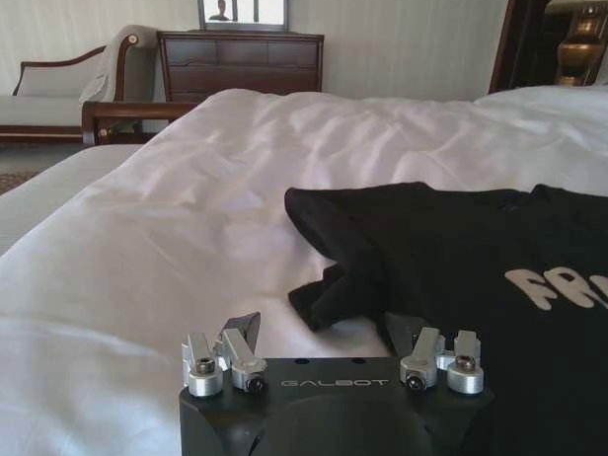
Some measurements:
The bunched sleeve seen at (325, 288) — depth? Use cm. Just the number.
26.9
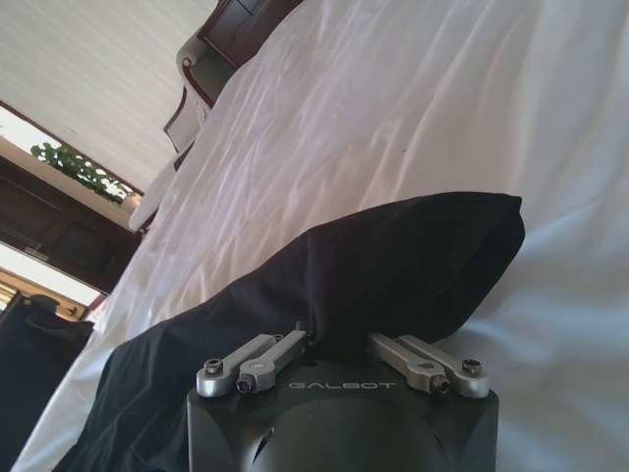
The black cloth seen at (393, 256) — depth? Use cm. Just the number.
17.8
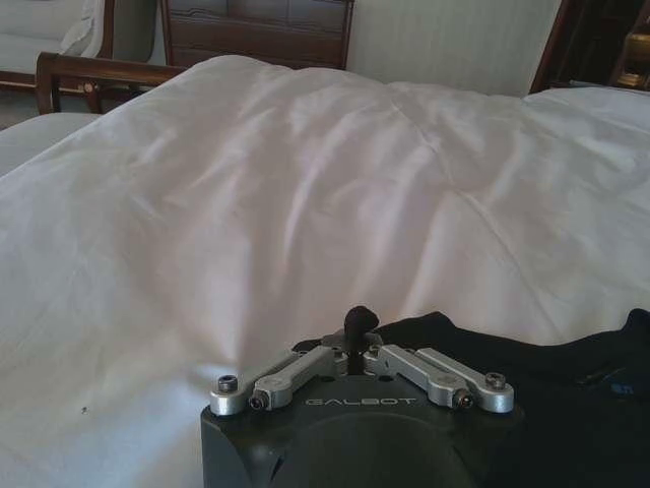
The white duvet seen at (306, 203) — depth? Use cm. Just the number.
40.4
